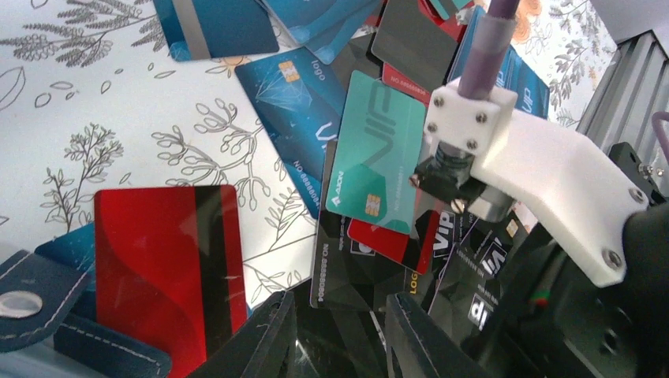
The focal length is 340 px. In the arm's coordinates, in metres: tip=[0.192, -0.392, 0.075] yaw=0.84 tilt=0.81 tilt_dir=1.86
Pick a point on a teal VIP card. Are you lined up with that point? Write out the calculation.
Teal VIP card: pixel (370, 190)
Spot straight below the gripper: (271, 295)
Offset right in the picture ~ 0.053 m
Offset up in the picture ~ 0.053 m
Picture right, in the arm's axes = (cos(yaw), sin(yaw)) = (cos(0.84), sin(0.84)) = (0.667, 0.745)
Picture up, in the arm's axes = (-sin(yaw), cos(yaw)) = (-0.745, 0.667)
Move = offset right * picture right + offset up * picture up = 0.053 * (0.667, 0.745) + 0.053 * (-0.745, 0.667) = (-0.004, 0.075) m
Target = tip + move = (0.192, -0.392) + (-0.004, 0.075) = (0.188, -0.317) m
Length of the move = sqrt((-0.004)**2 + 0.075**2) = 0.075 m
Lined up (within 0.02 m)? 0.075 >= 0.02, so no
